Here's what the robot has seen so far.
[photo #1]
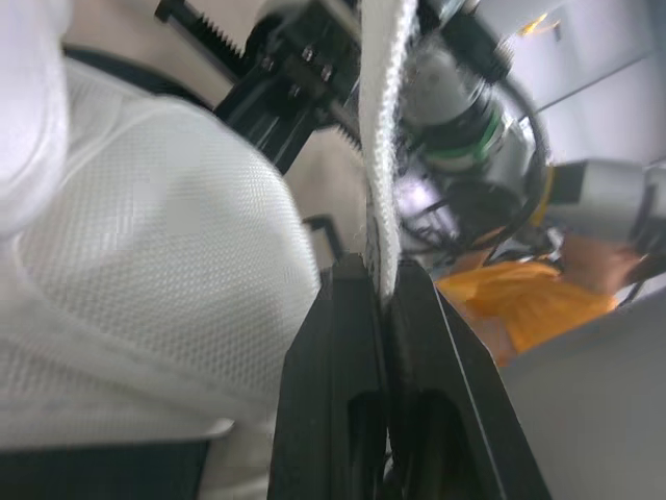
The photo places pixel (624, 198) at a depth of 0.30 m.
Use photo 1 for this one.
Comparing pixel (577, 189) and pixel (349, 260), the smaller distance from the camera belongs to pixel (349, 260).
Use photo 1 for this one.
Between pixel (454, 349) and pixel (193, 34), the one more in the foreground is pixel (454, 349).
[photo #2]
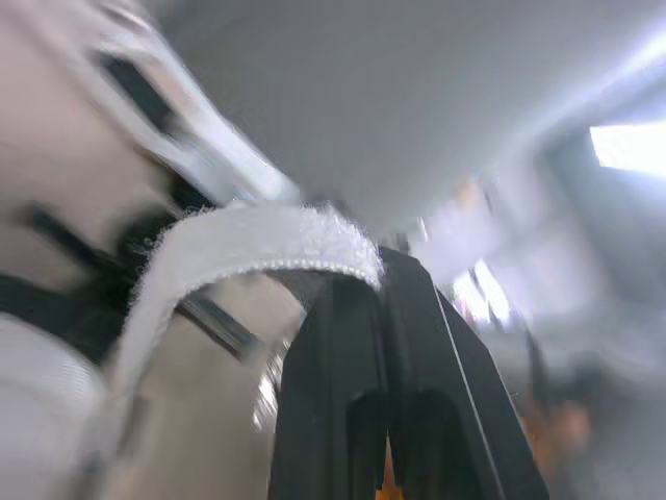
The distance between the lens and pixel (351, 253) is 0.07 m.
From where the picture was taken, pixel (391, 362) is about 0.06 m away.
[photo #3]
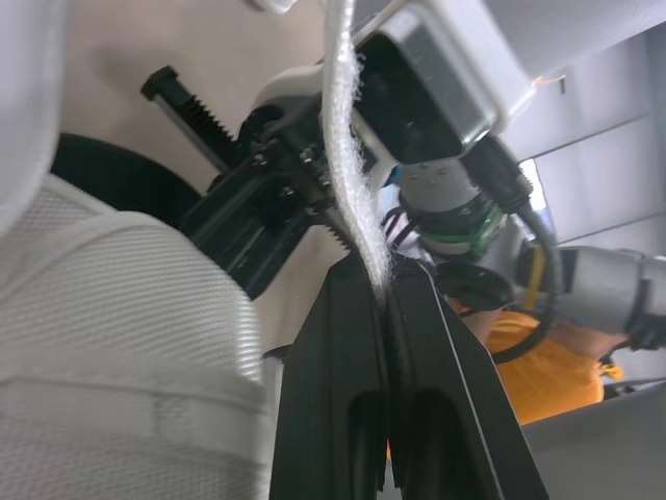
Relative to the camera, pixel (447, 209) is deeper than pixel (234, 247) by 0.14 m.
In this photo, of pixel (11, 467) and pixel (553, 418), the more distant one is pixel (553, 418).
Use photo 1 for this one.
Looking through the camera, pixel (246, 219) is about 0.11 m away.
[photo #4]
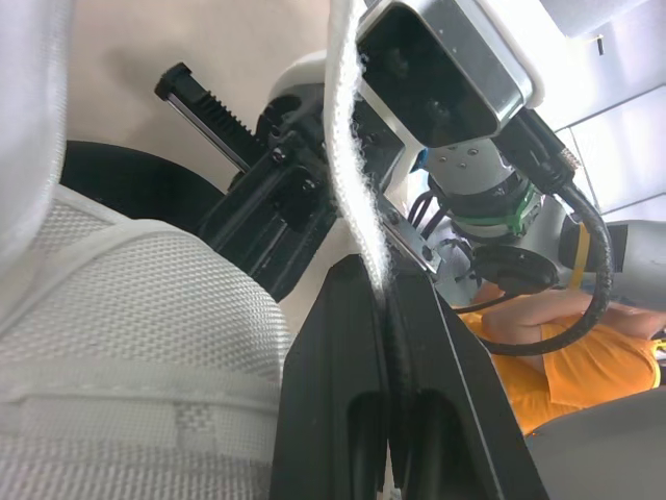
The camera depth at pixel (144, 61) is 0.18 m.
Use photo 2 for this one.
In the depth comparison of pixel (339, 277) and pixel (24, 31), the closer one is pixel (339, 277).
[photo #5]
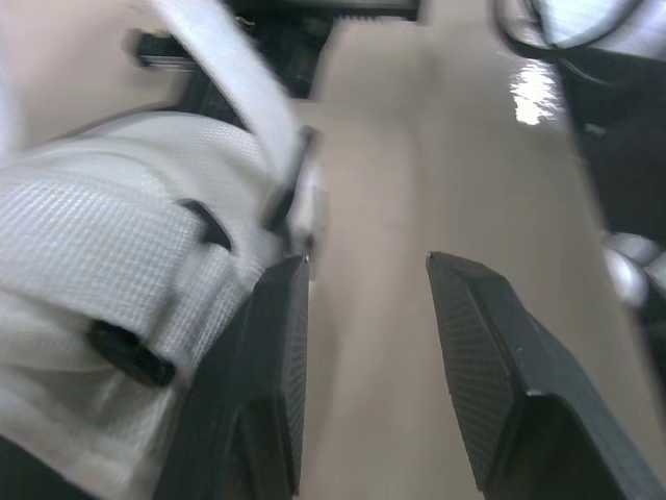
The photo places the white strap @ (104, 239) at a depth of 0.07 m.
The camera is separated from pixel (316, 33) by 0.15 m.
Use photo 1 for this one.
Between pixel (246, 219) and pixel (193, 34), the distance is 0.12 m.
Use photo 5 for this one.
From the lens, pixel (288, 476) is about 0.06 m away.
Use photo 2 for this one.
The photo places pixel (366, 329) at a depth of 0.06 m.
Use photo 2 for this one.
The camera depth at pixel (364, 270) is 0.07 m.
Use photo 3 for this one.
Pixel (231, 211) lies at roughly 0.13 m from the camera.
